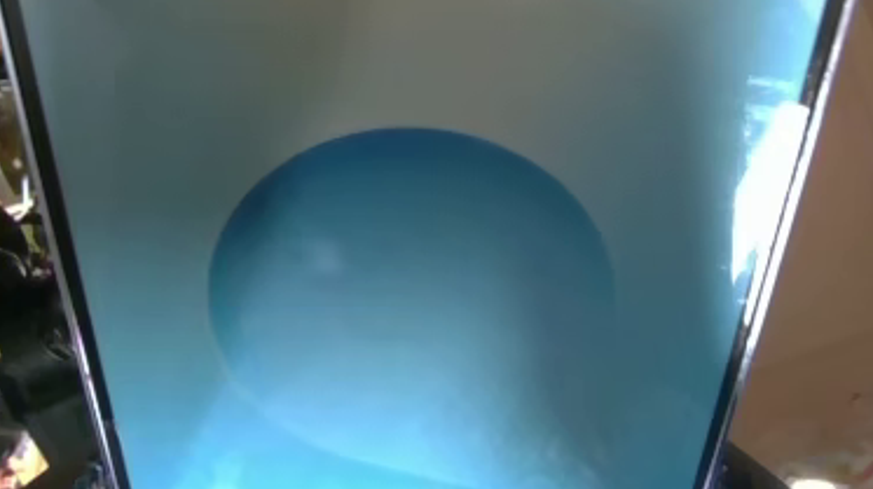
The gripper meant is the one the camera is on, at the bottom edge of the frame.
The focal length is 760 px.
To point right at the phone at x=422, y=31, the image-frame shift for the gripper is up.
The phone at x=422, y=31 sits 64 mm from the camera.
